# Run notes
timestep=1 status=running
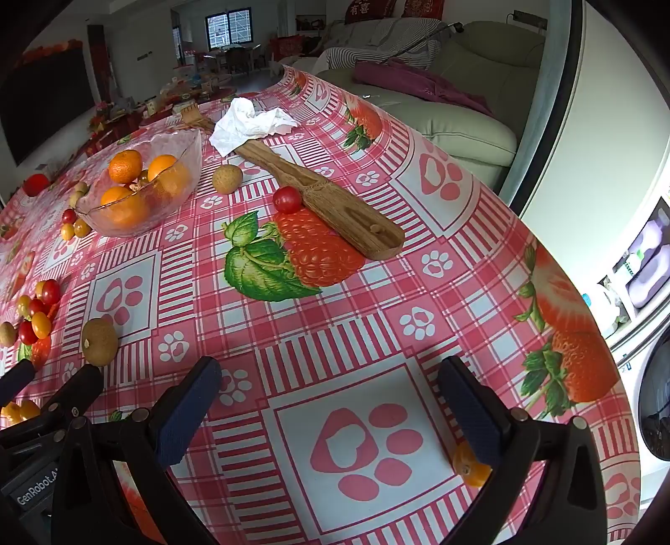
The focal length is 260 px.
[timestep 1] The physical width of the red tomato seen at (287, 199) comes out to 19 millimetres.
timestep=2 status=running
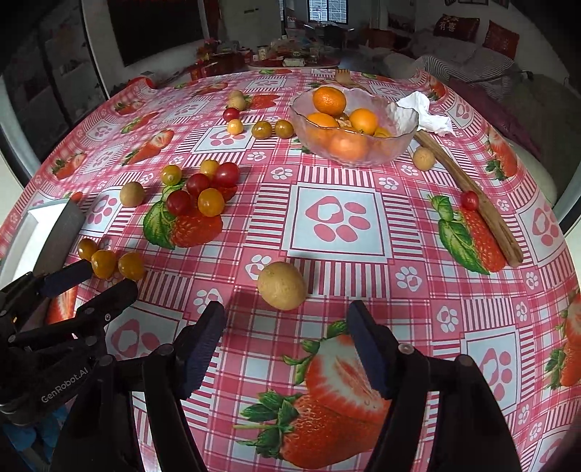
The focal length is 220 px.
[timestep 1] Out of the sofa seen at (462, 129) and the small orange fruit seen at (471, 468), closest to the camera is the small orange fruit.
